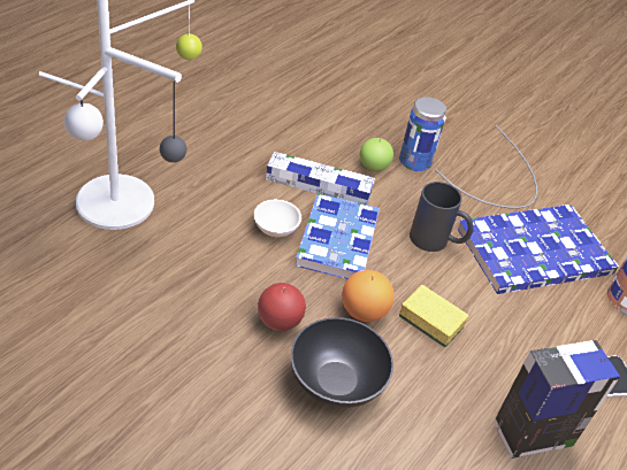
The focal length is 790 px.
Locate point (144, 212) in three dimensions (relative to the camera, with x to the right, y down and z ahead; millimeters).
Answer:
(-299, -41, 1387)

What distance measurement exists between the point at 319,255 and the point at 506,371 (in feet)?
1.172

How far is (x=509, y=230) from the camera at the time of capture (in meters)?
1.460

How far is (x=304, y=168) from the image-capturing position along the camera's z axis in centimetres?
148.8

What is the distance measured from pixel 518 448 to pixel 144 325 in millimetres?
583

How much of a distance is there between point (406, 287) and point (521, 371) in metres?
0.309

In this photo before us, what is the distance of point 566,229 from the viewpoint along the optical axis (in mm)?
1482

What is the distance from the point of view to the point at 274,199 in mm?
1473

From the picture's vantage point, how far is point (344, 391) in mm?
1188

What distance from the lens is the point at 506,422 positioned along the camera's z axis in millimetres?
1147

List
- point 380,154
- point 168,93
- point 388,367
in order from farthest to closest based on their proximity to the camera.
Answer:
point 168,93 → point 380,154 → point 388,367

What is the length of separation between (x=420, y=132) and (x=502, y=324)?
406 millimetres

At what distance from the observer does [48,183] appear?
1.428 m

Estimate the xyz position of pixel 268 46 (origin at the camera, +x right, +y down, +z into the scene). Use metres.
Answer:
(-0.106, -0.444, 1.844)

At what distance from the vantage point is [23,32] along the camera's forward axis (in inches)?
69.37

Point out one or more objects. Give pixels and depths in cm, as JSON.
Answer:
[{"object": "sponge", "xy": [433, 315], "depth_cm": 127.7}, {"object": "book", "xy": [536, 248], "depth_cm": 143.5}, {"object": "jar", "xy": [422, 133], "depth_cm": 151.0}]

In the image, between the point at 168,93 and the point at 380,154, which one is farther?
the point at 168,93
